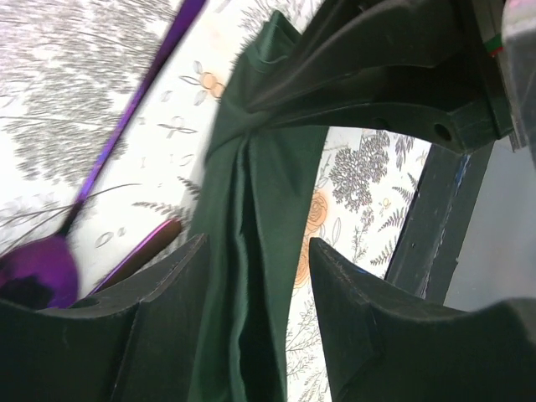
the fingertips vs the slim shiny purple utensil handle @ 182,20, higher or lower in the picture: lower
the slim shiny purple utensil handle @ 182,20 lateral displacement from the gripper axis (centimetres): left 4.2
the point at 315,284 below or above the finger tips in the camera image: below
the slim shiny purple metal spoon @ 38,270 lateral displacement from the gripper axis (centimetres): left 9.4
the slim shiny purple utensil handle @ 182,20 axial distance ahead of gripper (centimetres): 10.9
